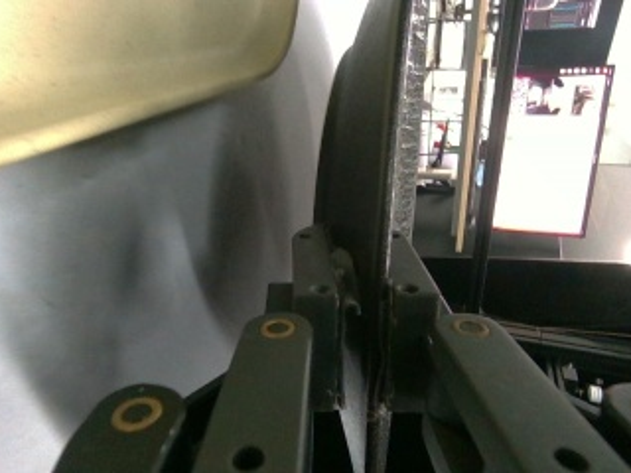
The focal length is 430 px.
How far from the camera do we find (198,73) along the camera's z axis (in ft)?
0.376

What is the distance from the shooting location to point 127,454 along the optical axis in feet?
0.160

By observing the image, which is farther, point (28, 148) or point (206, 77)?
point (206, 77)

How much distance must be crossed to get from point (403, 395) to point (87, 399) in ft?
0.229

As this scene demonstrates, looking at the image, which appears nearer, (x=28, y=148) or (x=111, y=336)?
(x=28, y=148)

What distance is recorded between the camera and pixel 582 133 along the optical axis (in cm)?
188.5

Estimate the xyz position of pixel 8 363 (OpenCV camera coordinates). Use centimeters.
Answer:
(-5.5, 2.3, 7.5)

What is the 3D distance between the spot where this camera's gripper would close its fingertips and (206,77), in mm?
62

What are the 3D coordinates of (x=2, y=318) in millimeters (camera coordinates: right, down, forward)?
(-55, 14, 73)

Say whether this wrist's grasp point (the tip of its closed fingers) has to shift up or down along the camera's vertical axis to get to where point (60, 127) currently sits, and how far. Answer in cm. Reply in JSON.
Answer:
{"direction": "up", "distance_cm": 2.5}

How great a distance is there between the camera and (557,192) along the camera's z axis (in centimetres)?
197.1

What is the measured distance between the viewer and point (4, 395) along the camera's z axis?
7.5 centimetres

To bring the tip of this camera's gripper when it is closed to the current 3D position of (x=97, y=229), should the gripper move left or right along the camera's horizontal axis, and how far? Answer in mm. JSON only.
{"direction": "left", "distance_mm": 54}

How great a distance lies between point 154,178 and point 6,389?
55 mm

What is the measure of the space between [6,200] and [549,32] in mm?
2205

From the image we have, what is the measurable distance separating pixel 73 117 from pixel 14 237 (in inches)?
0.93

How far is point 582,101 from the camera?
185.2cm

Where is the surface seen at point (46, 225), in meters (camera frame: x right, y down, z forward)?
(-0.051, -0.002, 0.080)

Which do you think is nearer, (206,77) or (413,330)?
(413,330)

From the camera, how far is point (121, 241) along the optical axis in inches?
3.89

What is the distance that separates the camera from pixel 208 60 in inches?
4.69

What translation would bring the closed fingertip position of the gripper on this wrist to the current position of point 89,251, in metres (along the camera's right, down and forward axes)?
(-0.055, -0.003, -0.022)

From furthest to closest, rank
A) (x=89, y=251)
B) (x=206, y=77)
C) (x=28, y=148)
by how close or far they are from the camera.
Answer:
(x=206, y=77), (x=89, y=251), (x=28, y=148)

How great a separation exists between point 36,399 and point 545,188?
219.9 cm

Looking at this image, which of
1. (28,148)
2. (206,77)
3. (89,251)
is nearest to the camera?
(28,148)

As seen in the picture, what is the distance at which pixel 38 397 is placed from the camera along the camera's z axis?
0.082 meters

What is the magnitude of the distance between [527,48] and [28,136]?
2.154m
